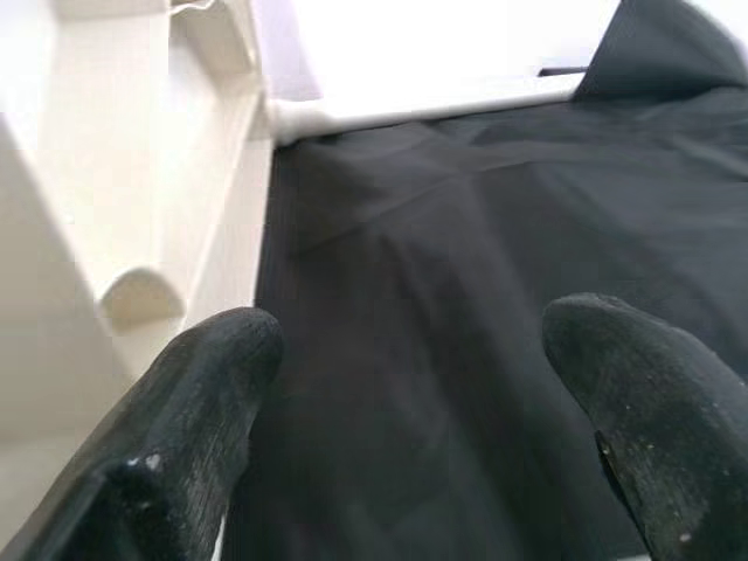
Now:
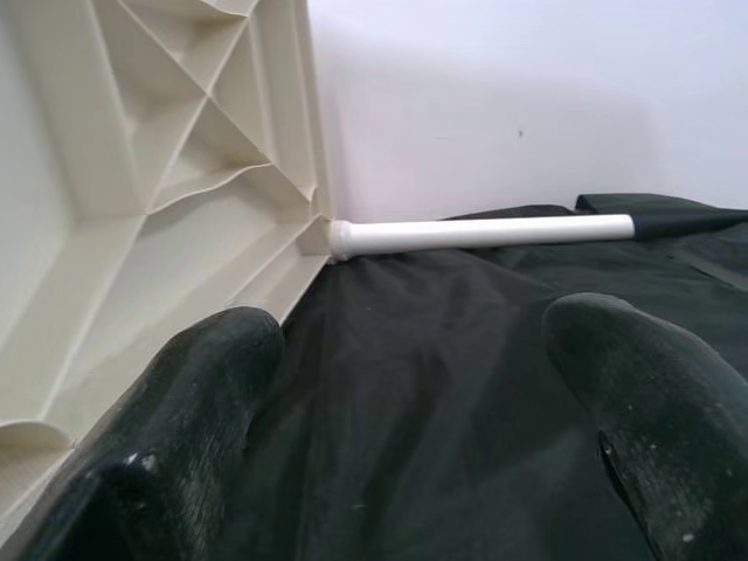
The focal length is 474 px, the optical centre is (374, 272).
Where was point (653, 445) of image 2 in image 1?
on the gripper
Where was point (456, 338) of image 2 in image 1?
[413, 212]
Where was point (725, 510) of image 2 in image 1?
on the gripper
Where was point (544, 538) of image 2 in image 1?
[509, 420]
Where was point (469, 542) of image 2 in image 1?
[424, 430]
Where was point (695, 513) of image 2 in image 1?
on the gripper
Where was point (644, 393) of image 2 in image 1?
on the gripper
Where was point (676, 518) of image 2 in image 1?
on the gripper
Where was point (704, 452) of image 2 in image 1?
on the gripper
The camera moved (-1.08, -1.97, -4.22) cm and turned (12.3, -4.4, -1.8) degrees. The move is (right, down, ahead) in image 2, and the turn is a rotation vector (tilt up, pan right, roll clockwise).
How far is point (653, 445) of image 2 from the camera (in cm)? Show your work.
Match in image 1: it moves with the camera, so can't triangulate
Estimated depth ~ 6.9 cm
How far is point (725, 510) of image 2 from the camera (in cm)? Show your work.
Match in image 1: it moves with the camera, so can't triangulate
Estimated depth ~ 5.8 cm
